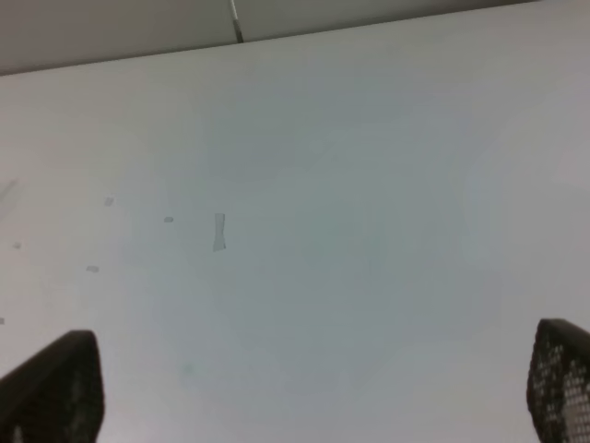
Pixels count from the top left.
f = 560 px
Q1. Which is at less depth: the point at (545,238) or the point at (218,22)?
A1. point at (545,238)

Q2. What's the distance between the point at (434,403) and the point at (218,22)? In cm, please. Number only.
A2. 47.3

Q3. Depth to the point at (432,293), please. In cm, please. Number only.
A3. 42.7

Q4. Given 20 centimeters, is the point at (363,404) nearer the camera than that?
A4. nope

